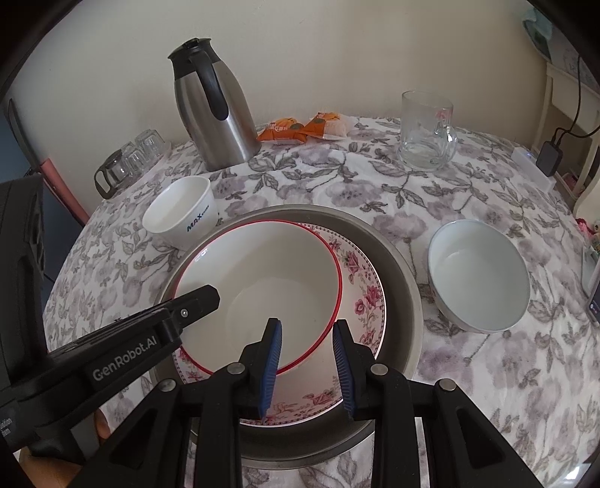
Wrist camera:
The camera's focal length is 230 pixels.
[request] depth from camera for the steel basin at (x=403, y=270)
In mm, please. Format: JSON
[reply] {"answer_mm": 167}
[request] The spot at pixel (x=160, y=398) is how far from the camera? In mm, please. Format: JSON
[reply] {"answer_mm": 56}
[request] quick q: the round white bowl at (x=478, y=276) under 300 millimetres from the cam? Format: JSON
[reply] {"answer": true}
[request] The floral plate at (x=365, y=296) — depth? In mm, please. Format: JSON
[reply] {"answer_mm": 177}
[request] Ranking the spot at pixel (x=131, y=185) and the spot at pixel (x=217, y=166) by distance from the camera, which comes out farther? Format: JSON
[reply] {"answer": "spot at pixel (x=131, y=185)"}
